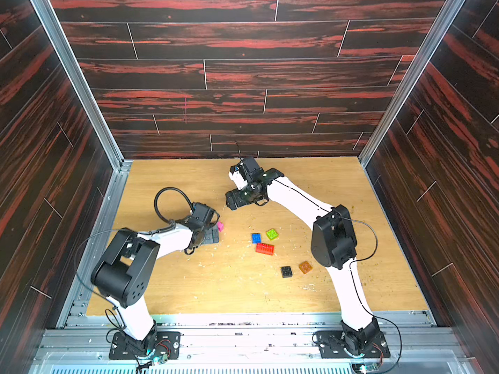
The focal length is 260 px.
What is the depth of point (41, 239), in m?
0.76
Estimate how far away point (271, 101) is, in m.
1.00
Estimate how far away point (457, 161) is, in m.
0.74
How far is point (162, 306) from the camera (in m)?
0.83
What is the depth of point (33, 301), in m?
0.73
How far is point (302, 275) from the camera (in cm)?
88.8
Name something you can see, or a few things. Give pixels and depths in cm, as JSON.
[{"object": "lime green square lego brick", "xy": [271, 233], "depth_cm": 96.9}, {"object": "long red lego brick", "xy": [263, 248], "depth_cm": 93.3}, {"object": "orange square lego brick", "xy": [304, 267], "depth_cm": 89.0}, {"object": "aluminium front rail frame", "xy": [211, 343], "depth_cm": 76.6}]
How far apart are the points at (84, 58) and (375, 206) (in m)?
1.24
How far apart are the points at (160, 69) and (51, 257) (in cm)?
71.6
